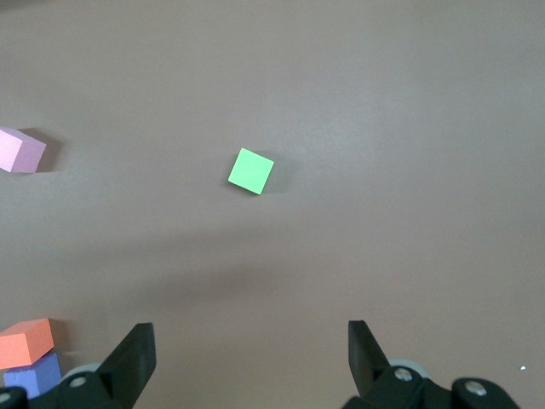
(1) To slide the green cube at (251, 171) horizontally in the image until it touches the orange block at (26, 339), which way does the green cube at (251, 171) move, left or right?
Solution: Left
(2) Which side of the green cube at (251, 171), left or right in the camera view, faces away from the orange block at (26, 339)?
Solution: Right
(3) Which side of the loose pink block at (21, 151) would you tap to send it away from the middle of the picture, right or left?
Solution: Right
